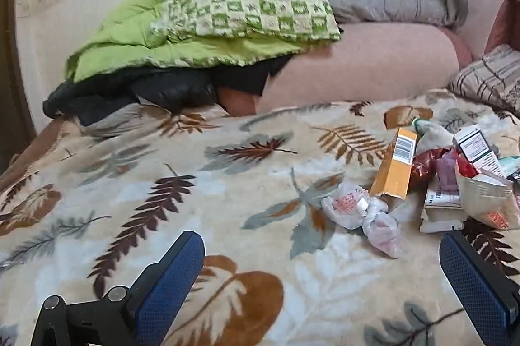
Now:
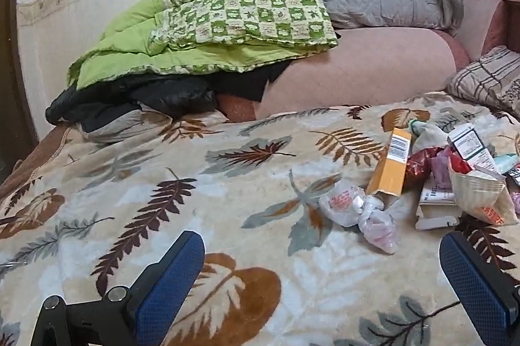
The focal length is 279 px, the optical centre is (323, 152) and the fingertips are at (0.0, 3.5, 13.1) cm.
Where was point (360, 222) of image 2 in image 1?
[364, 225]
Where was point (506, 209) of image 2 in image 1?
[511, 214]
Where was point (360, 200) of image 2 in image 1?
[365, 203]
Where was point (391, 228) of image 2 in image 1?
[396, 232]
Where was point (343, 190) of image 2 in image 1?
[347, 192]
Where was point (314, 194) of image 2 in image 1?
[316, 193]
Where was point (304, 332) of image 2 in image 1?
[308, 340]
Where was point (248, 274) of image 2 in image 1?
[249, 278]
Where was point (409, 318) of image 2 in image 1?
[414, 325]
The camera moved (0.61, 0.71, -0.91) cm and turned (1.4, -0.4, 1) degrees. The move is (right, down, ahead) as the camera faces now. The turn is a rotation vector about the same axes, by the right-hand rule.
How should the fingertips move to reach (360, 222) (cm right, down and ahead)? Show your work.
Same point in image 1: (364, 225)
Lens distortion: small
With the camera's turn undone = (364, 225) rotated by (-1.4, 0.4, -1) degrees = (368, 232)
Shift in y = 232 − 222 = 10 px
Pixels from centre = 232 − 152 = 80 px
Depth = (focal length × move down − pixels from centre × move ahead) ÷ shift = (279 × 0.71 − 80 × (-0.91)) ÷ 10 = (198.09 − (-72.8)) ÷ 10 = 270.89 ÷ 10 = 27.1 cm
Right of the camera ≈ 3.8 cm
Down from the camera ≈ 7.0 cm
From the fingertips = (right, down, depth) − fingertips = (3.8, 7.0, 27.1) − (0.0, 3.5, 13.1) = (3.8, 3.5, 14.0) cm
Between the fingers? no
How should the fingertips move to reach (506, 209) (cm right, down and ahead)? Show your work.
Same point in image 1: (511, 214)
Lens distortion: too large to triangulate
Depth ≈ 25.2 cm
Right of the camera ≈ 20.1 cm
Down from the camera ≈ 6.3 cm
From the fingertips = (right, down, depth) − fingertips = (20.1, 6.3, 25.2) − (0.0, 3.5, 13.1) = (20.1, 2.8, 12.1) cm
Between the fingers? no
